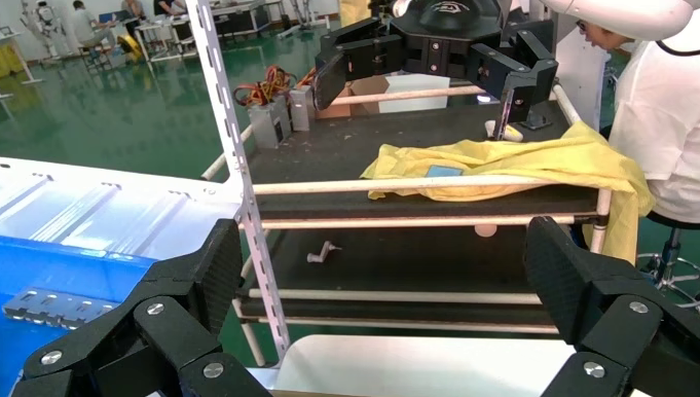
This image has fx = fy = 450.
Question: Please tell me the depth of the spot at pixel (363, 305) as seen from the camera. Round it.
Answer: 141 cm.

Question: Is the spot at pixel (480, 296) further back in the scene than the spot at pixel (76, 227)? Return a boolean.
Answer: True

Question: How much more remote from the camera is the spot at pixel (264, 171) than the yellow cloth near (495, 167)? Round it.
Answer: 22 cm.

